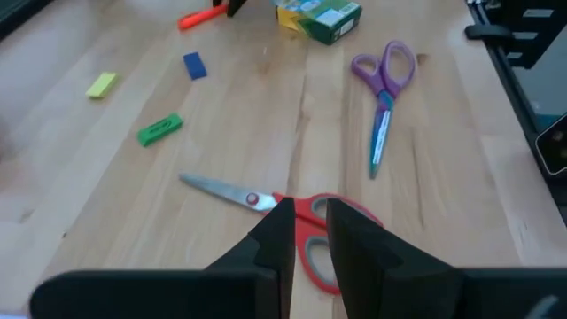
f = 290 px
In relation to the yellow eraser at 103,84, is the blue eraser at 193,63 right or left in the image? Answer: Right.
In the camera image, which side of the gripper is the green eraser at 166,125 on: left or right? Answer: Left.
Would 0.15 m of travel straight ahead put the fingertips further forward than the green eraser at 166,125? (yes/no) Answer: No.
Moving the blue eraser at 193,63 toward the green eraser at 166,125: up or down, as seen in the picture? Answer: Down.
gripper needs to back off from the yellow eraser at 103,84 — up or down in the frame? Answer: Down.
